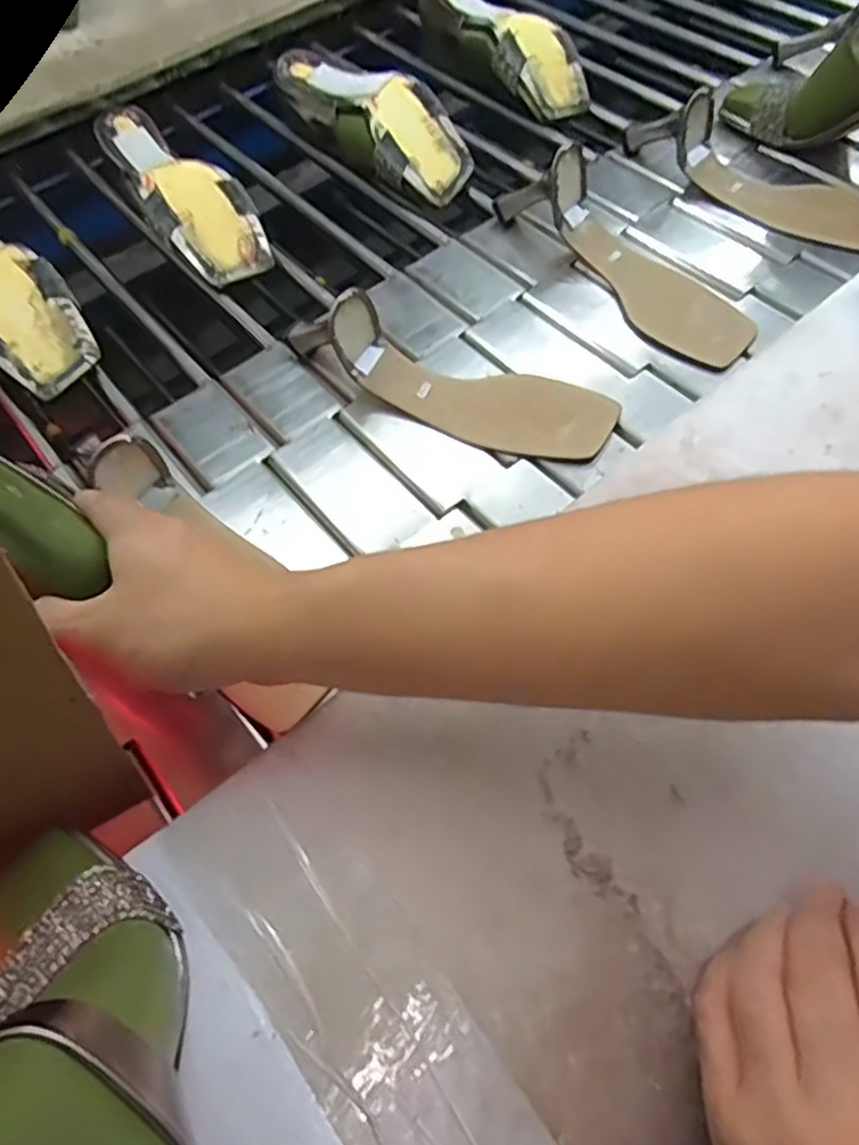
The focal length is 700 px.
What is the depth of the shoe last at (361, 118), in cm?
67.3
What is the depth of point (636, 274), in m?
0.528
